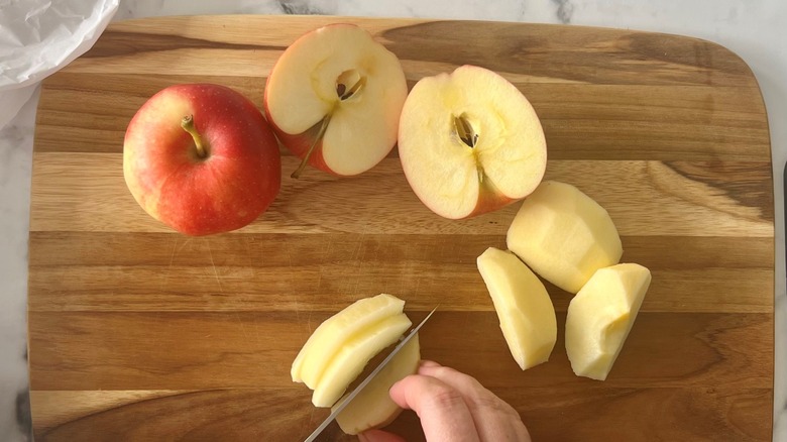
- I'm wondering how far the apple slice at (469,142) is from the peeled apple wedge at (520,307). No need to be exact.
- Around 8 cm.
- Measure how far the whole red apple at (202,158) and the apple stem at (312,147) are from each other. No need to be exact.
- Around 5 cm.
- I want to know how far the whole red apple is from the camera. No need to be exact.
- Around 50 cm.
- Tell me the distance from the viewpoint to the spot at (685,358). No need to be exact.
- Around 55 cm.
